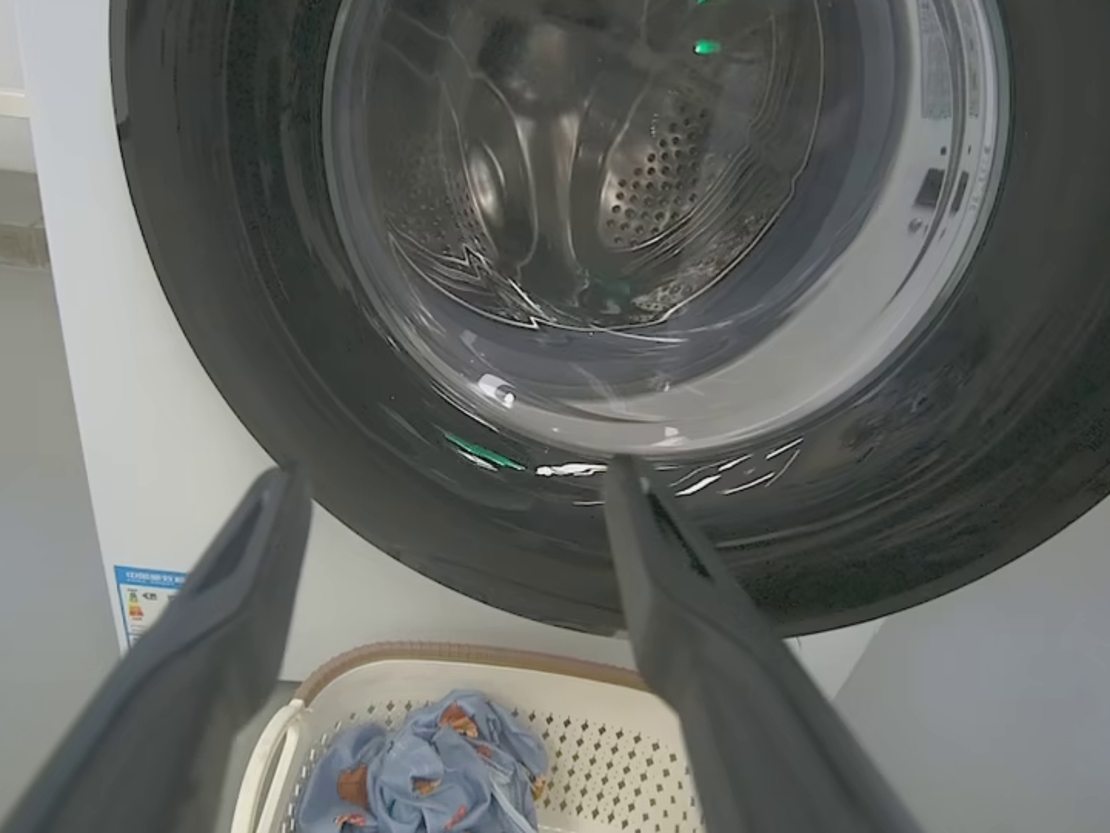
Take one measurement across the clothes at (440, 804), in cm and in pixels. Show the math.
Real size: about 13.9 cm
Edges: (297, 804), (534, 804)
Apparent size = 534 - 297 = 237 px
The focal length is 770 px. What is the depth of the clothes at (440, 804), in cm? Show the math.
Depth = focal length * real size / apparent size = 770 * 13.9 / 237 = 45.2 cm
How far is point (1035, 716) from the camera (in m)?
0.660
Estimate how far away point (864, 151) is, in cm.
40.0
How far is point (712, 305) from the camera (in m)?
0.456
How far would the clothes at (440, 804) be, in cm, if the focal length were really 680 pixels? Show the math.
Depth = focal length * real size / apparent size = 680 * 13.9 / 237 = 39.9 cm
